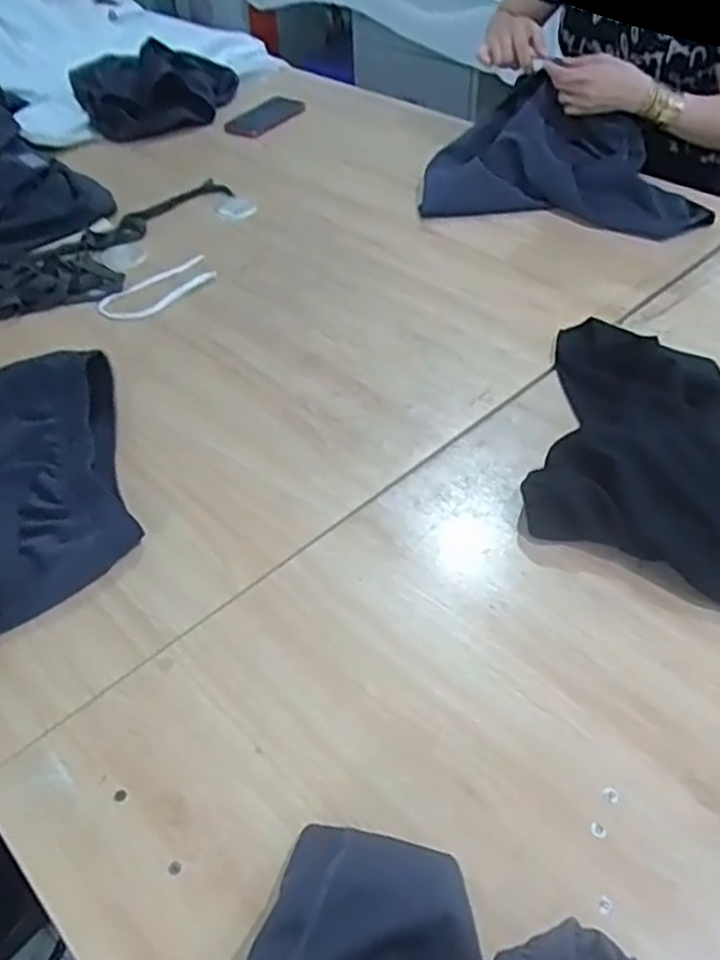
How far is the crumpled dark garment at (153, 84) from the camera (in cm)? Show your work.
Edge pixels: (78, 104), (232, 69)
Real size across the view ≈ 29.3 cm
Apparent size = √((232 - 78)² + (104 - 69)²) = 158 px
Focal length ≈ 770 px
Depth = focal length × real size / apparent size = 770 × 29.3 / 158 = 142.8 cm
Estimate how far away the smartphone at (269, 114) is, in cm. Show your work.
Edge pixels: (232, 135), (297, 100)
Real size across the view ≈ 13.6 cm
Apparent size = √((297 - 232)² + (135 - 100)²) = 74 px
Depth = focal length × real size / apparent size = 770 × 13.6 / 74 = 141.5 cm
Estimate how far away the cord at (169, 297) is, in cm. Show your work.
Edge pixels: (107, 319), (208, 270)
Real size across the view ≈ 14.8 cm
Apparent size = √((208 - 107)² + (319 - 270)²) = 112 px
Depth = focal length × real size / apparent size = 770 × 14.8 / 112 = 101.8 cm
